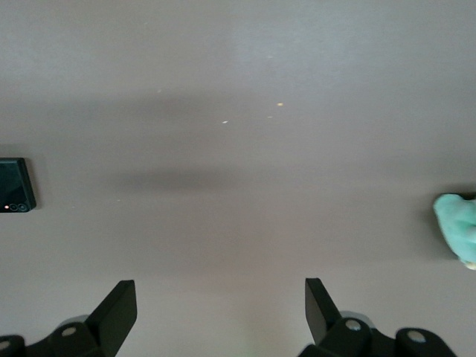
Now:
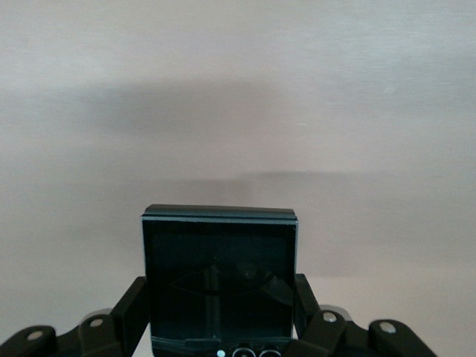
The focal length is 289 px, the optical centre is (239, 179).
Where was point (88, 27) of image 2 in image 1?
[15, 57]
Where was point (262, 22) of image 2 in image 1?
[97, 58]
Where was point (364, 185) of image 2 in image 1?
[157, 135]
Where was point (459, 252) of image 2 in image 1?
[211, 170]
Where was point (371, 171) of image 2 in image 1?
[159, 128]
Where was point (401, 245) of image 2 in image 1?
[182, 167]
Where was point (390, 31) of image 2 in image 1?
[153, 63]
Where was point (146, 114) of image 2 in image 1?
[47, 99]
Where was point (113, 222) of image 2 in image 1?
[34, 155]
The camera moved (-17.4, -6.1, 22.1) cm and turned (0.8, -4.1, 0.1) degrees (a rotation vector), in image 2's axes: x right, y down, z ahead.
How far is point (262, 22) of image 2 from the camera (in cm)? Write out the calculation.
In image 1: (97, 58)
Lens distortion: small
Without the rotation = (97, 58) rotated by (-0.8, 4.1, -0.1) degrees = (122, 67)
Disparity in x = 122 − 262 = -140 px
Pixels from centre = 122 − 239 = -117 px
Depth = (focal length × move right − pixels from centre × move ahead) ÷ disparity = (289 × (-17.4) − (-117) × 22.1) ÷ (-140) = (-5028.6 − (-2585.7)) ÷ (-140) = -2442.9 ÷ (-140) = 17.4 cm
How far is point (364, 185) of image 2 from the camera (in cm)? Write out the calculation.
In image 1: (157, 135)
Lens distortion: small
Without the rotation = (157, 135) rotated by (-0.8, 4.1, -0.1) degrees = (179, 140)
Disparity in x = 179 − 364 = -185 px
Pixels from centre = 179 − 239 = -60 px
Depth = (focal length × move right − pixels from centre × move ahead) ÷ disparity = (289 × (-17.4) − (-60) × 22.1) ÷ (-185) = (-5028.6 − (-1326)) ÷ (-185) = -3702.6 ÷ (-185) = 20.0 cm
